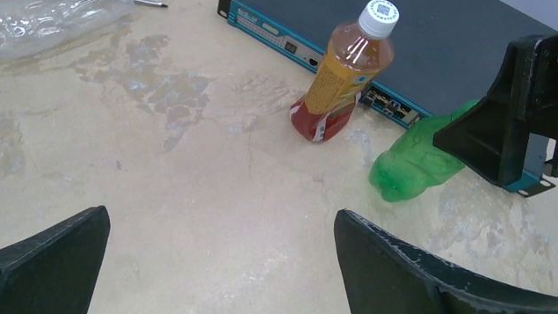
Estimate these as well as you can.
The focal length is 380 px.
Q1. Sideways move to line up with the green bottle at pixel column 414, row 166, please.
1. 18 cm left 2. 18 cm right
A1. 2. 18 cm right

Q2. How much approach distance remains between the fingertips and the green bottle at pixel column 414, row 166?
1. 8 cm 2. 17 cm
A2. 2. 17 cm

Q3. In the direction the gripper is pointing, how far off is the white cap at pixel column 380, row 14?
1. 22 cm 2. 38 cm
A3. 1. 22 cm

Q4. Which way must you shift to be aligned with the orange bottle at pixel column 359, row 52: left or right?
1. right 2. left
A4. 1. right

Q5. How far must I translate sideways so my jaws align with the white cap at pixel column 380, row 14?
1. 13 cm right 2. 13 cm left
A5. 1. 13 cm right

